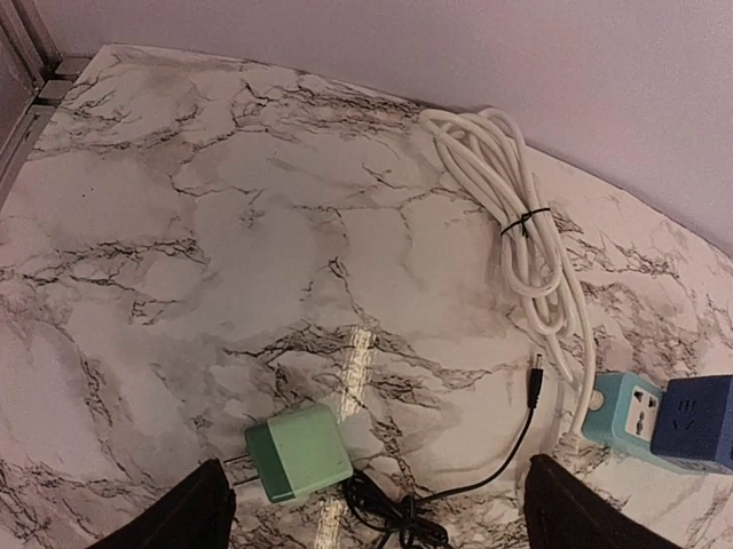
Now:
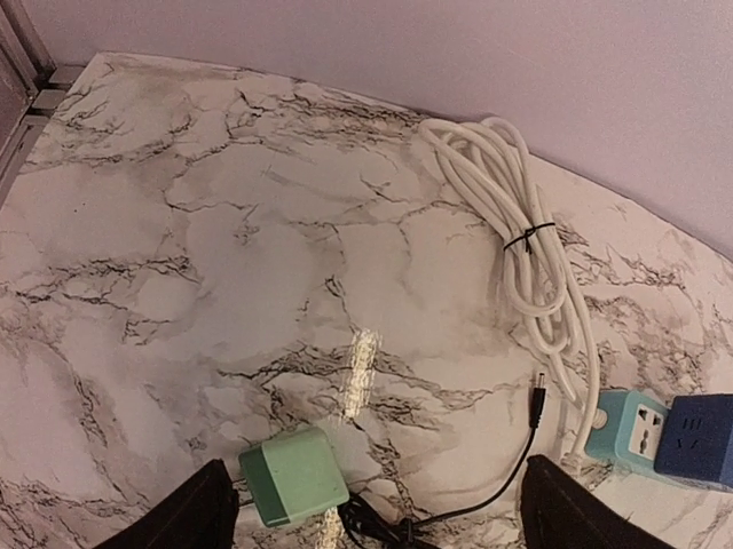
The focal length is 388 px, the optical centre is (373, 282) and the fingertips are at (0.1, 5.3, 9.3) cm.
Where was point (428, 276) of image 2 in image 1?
[429, 259]
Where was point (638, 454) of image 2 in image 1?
[635, 435]
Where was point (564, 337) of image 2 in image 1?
[560, 320]
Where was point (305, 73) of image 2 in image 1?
[308, 66]
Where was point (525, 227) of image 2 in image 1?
[521, 212]
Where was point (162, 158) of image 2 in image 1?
[169, 145]
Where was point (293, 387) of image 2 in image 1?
[297, 365]
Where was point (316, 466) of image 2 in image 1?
[321, 442]
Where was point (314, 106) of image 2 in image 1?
[317, 97]
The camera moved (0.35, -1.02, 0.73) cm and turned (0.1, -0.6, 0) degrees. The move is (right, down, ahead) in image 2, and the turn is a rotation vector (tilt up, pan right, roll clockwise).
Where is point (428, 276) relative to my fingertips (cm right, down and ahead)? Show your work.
Match in image 1: (429, 259)
Lens distortion: small
Corrected for the turn = (429, 259) rotated by (-0.1, 0.6, 0) degrees = (433, 260)
Shift in y = 260 - 276 = -16 px
Pixels from centre = 260 - 282 = -22 px
Depth = (focal length · move down - pixels from centre · move ahead) / shift = (388 · (-1.02) - (-22) · 0.73) / (-16) = (-395.76 - (-16.06)) / (-16) = -379.7 / (-16) = 23.7 cm
Right of the camera = (x - centre x) · depth / focal length = (428 - 373) · 23.7 / 388 = 3.4 cm
Down from the camera = (y - centre y) · depth / focal length = (276 - 282) · 23.7 / 388 = -0.4 cm
From the fingertips = (right, down, depth) - fingertips = (3.4, -0.4, 23.7) - (0.1, 5.3, 9.3) = (3.3, -5.7, 14.4) cm
Between the fingers? no
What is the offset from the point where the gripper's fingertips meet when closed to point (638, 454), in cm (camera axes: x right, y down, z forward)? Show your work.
Match in image 1: (635, 435)
Lens distortion: too large to triangulate
Depth ≈ 20.2 cm
Right of the camera ≈ 17.9 cm
Down from the camera ≈ 11.7 cm
From the fingertips = (right, down, depth) - fingertips = (17.9, 11.7, 20.2) - (0.1, 5.3, 9.3) = (17.8, 6.4, 10.9) cm
Between the fingers? no
